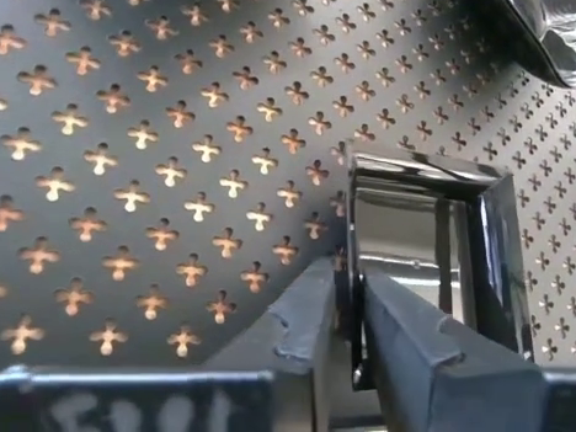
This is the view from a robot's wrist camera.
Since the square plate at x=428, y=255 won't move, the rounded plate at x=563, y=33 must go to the left in the image to meet it.
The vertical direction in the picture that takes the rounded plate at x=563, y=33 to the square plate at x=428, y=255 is down.
